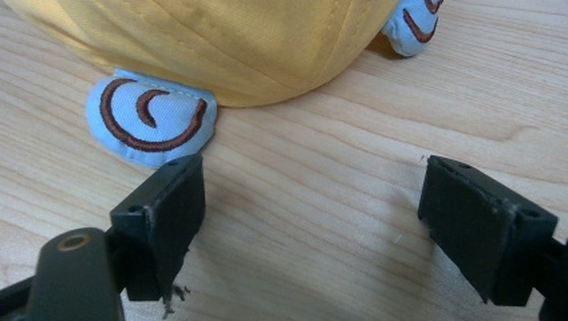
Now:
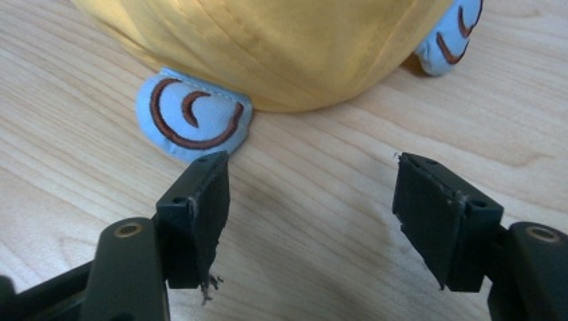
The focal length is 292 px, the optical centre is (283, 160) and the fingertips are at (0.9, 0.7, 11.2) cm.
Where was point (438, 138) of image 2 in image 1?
[417, 119]
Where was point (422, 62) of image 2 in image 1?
[392, 41]
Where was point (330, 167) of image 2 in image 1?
[305, 160]
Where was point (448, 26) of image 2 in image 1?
[413, 1]
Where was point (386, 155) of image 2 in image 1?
[366, 142]
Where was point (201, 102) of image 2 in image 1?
[158, 100]
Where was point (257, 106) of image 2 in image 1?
[222, 101]
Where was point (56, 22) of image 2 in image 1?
[4, 35]
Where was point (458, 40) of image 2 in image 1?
[427, 16]
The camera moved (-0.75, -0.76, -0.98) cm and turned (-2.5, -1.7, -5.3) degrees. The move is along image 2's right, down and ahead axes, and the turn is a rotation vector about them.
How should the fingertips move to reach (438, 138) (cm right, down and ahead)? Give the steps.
In image 1: (417, 119)
Lens distortion: small
With the camera's turn undone = (417, 119) rotated by (2.5, 1.7, 5.3) degrees = (432, 119)
Parallax in y = 119 − 138 = -19 px
Pixels from centre = 119 − 160 = -41 px
Depth = (focal length × move down − pixels from centre × move ahead) ÷ parallax = (292 × (-0.76) − (-41) × (-0.98)) ÷ (-19) = (-221.92 − 40.18) ÷ (-19) = -262.1 ÷ (-19) = 13.8 cm
Right of the camera = (x − centre x) × depth ÷ focal length = (438 − 283) × 13.8 ÷ 292 = 7.3 cm
Down from the camera = (y − centre y) × depth ÷ focal length = (138 − 160) × 13.8 ÷ 292 = -1.0 cm
Offset = (right, down, depth) − fingertips = (7.3, -1.0, 13.8) − (0.9, 0.7, 11.2) = (6.4, -1.7, 2.6) cm
Would the fingertips close on that exact spot? no
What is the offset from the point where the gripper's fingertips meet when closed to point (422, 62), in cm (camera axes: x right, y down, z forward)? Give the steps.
In image 1: (392, 41)
Lens distortion: small
With the camera's turn undone = (392, 41) rotated by (2.5, 1.7, 5.3) degrees = (416, 36)
Parallax in y = 36 − 62 = -26 px
Pixels from centre = 36 − 160 = -124 px
Depth = (focal length × move down − pixels from centre × move ahead) ÷ parallax = (292 × (-0.76) − (-124) × (-0.98)) ÷ (-26) = (-221.92 − 121.52) ÷ (-26) = -343.44 ÷ (-26) = 13.2 cm
Right of the camera = (x − centre x) × depth ÷ focal length = (422 − 283) × 13.2 ÷ 292 = 6.3 cm
Down from the camera = (y − centre y) × depth ÷ focal length = (62 − 160) × 13.2 ÷ 292 = -4.4 cm
Offset = (right, down, depth) − fingertips = (6.3, -4.4, 13.2) − (0.9, 0.7, 11.2) = (5.4, -5.1, 2.0) cm
Would the fingertips close on that exact spot? no
